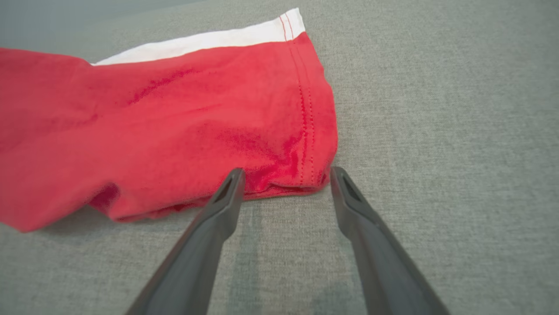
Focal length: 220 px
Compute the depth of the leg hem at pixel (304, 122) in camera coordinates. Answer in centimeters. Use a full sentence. The depth of the leg hem at pixel (304, 122) is 11.5cm.
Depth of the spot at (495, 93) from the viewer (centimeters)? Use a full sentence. The distance between the lens and the spot at (495, 93) is 13.5cm.
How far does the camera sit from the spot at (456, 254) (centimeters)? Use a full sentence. In this image, the depth of the spot at (456, 254) is roughly 9.8cm.
